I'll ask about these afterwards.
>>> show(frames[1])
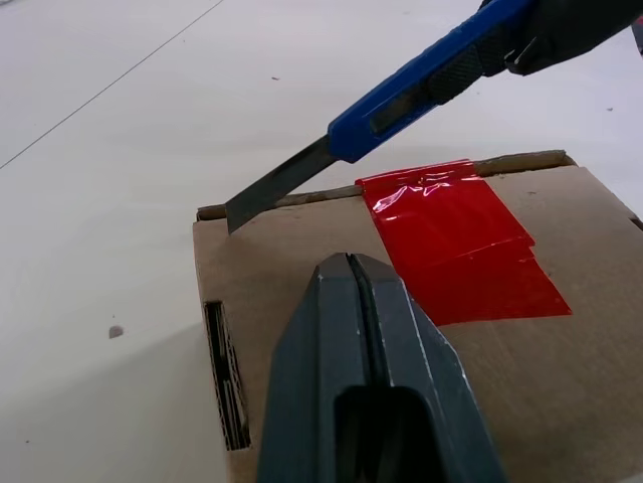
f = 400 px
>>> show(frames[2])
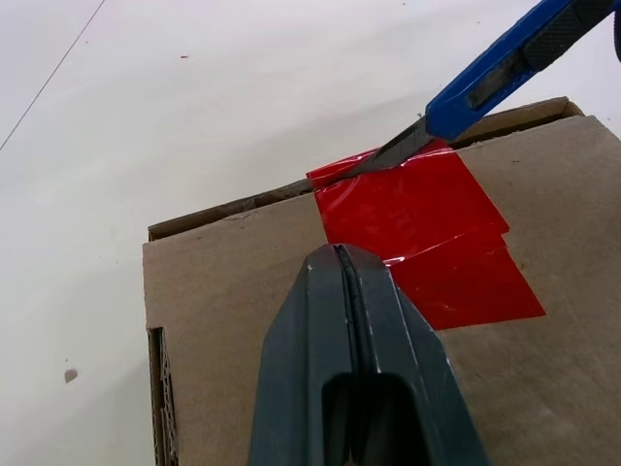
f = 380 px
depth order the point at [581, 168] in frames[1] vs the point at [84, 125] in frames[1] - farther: The point at [84, 125] in frames[1].
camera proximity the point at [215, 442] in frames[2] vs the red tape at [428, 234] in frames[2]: The point at [215, 442] in frames[2].
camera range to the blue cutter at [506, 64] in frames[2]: 100 mm.
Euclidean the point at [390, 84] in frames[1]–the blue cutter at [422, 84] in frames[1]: 9 mm.
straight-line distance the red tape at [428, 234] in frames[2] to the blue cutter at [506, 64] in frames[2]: 49 mm.
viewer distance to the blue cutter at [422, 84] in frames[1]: 106 mm.
